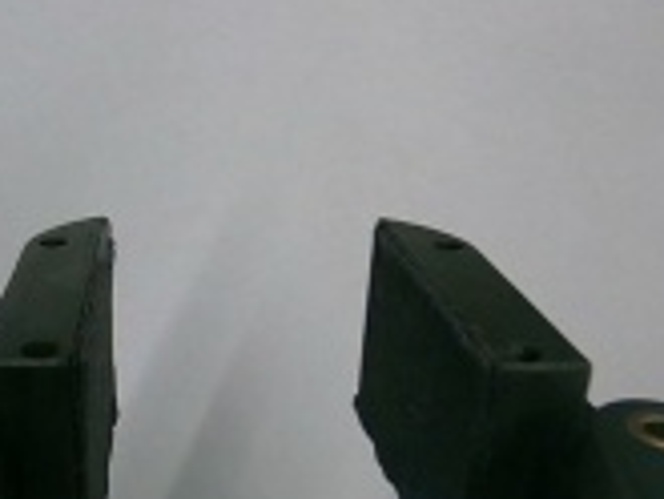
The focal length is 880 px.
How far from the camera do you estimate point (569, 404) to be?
8.2 cm

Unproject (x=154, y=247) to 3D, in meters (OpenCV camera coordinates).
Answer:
(-0.033, 0.000, 0.159)

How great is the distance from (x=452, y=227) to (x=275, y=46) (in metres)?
0.055

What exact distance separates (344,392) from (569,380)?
77 mm

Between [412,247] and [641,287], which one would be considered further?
[641,287]

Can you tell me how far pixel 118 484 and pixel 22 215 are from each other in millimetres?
53

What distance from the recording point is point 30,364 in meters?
0.075

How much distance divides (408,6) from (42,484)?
6.35 inches

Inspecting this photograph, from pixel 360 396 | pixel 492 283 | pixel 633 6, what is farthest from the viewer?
pixel 633 6

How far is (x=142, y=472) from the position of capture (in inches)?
5.36

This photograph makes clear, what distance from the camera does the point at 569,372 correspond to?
0.267 ft

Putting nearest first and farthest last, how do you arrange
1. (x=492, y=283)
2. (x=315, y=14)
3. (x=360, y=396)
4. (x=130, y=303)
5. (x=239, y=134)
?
(x=492, y=283), (x=360, y=396), (x=130, y=303), (x=239, y=134), (x=315, y=14)

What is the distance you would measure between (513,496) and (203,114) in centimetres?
11.5

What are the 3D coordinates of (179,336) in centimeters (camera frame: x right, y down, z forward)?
(-2.7, 1.5, 15.1)

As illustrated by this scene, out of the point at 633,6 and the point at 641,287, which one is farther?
the point at 633,6

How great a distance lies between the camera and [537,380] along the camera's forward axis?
0.081 metres

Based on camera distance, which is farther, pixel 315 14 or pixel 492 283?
pixel 315 14

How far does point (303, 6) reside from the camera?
0.665 feet

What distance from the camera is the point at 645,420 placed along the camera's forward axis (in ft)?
0.268

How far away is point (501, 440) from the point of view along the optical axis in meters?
0.082

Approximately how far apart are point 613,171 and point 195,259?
9.7 centimetres

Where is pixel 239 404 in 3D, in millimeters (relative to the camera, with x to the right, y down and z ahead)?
(-16, 27, 148)

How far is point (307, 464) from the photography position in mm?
146
